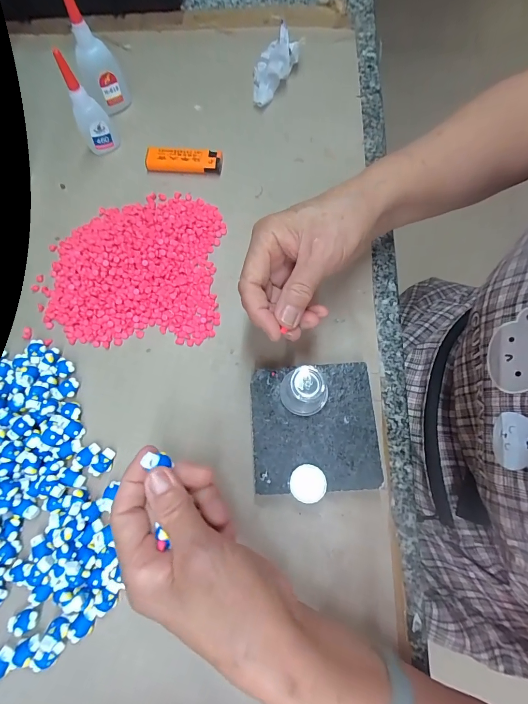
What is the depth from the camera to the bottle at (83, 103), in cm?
33.2
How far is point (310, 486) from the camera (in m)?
0.247
